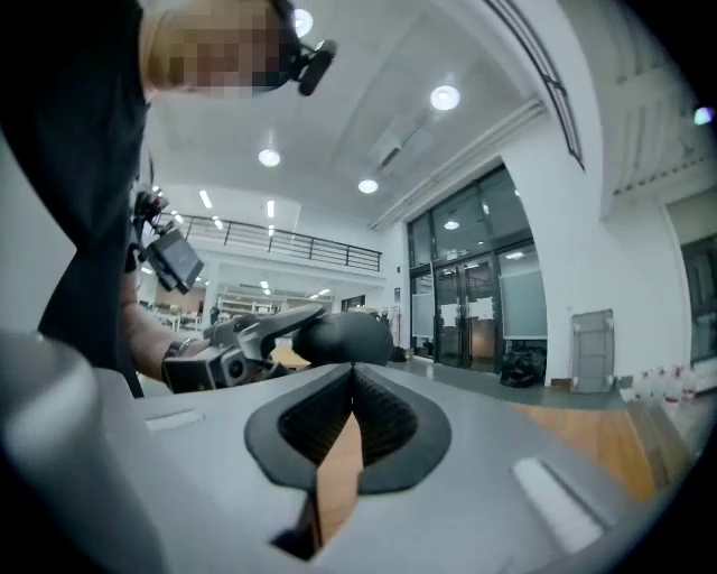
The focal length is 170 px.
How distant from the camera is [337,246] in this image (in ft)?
15.335

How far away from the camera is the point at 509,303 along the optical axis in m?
2.425

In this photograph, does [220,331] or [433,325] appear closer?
[220,331]

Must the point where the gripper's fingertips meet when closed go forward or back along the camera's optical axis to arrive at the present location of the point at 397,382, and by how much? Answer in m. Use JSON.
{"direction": "back", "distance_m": 0.031}

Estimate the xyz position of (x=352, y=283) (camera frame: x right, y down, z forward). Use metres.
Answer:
(-0.111, 0.101, 4.742)

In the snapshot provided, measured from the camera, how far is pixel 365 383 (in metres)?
0.087

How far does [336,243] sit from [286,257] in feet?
4.641

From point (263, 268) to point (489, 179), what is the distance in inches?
214.71

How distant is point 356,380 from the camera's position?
9.4 cm

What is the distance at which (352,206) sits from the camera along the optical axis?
194.88 inches

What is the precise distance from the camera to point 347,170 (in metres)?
3.826

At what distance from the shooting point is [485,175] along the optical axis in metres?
2.841

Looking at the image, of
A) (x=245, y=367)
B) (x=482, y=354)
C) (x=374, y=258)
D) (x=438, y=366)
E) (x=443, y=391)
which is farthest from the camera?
(x=374, y=258)

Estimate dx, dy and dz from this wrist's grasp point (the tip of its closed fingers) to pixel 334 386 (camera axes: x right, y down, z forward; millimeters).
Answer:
(-5, 5, -24)

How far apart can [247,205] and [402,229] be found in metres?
4.379

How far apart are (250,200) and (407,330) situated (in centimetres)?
529.1

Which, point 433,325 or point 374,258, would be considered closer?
point 433,325

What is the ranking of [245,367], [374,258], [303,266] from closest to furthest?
[245,367], [303,266], [374,258]

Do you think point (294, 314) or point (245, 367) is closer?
point (245, 367)

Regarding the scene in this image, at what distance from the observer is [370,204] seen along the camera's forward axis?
4.876m

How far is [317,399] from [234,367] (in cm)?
11.7

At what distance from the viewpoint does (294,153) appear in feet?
10.561

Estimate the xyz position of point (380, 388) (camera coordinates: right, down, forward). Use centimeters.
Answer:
(1.2, 5.4, 7.5)

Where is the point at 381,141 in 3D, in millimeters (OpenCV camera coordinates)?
(537, -2930, 3004)

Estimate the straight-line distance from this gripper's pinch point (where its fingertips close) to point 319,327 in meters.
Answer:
0.083

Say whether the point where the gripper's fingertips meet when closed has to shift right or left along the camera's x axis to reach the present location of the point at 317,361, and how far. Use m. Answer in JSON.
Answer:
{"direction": "left", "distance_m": 0.034}

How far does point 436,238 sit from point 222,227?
5.415m
